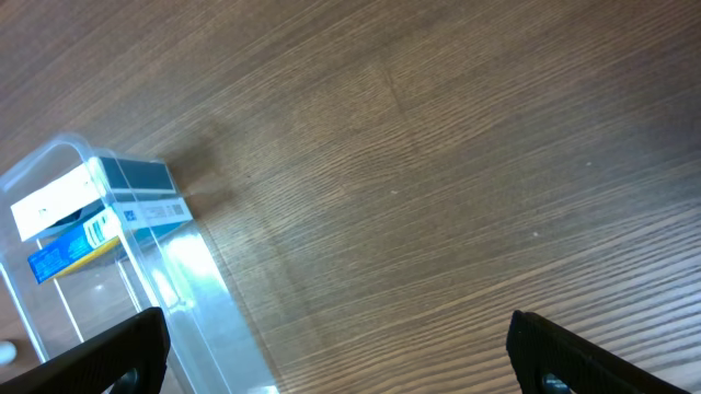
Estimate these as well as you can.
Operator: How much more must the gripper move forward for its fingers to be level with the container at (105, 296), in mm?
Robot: Looks like 237 mm.
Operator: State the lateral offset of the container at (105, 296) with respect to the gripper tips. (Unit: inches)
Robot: Around 10.7 in left.
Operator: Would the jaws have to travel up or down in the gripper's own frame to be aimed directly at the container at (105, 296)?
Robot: Move the gripper down.
